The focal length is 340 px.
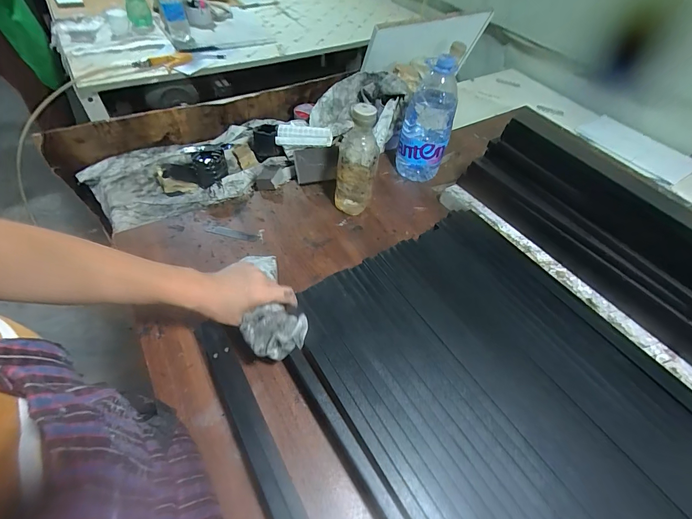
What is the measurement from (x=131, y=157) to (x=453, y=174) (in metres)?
0.721

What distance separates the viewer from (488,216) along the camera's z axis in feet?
2.146

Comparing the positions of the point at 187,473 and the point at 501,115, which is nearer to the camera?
the point at 187,473

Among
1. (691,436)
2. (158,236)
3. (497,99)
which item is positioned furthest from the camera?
(497,99)

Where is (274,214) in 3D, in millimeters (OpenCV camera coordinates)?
(-144, -91, 673)

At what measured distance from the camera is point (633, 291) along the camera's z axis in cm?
52.4

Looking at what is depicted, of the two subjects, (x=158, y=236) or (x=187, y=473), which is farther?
(x=158, y=236)

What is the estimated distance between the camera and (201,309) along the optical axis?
41.6 centimetres

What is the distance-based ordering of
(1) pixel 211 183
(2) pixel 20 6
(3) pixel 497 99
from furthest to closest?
(2) pixel 20 6 > (3) pixel 497 99 > (1) pixel 211 183

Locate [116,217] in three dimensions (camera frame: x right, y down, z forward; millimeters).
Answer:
(-447, -82, 653)

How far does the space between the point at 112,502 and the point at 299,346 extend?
0.958ft

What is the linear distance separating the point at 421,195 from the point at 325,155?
225mm

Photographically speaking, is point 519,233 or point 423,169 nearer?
point 519,233

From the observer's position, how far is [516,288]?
0.554m

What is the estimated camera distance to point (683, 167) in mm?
851

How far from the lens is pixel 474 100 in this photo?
3.208ft

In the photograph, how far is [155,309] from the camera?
0.518 metres

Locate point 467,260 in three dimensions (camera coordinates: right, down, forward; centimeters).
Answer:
(20.9, 0.2, 57.6)

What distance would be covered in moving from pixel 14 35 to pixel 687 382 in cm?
236.1

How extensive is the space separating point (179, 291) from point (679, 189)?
111.5cm

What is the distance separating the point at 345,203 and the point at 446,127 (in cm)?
24.8

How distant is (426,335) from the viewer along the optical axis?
0.491 metres

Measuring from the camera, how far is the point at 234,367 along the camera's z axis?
1.453ft
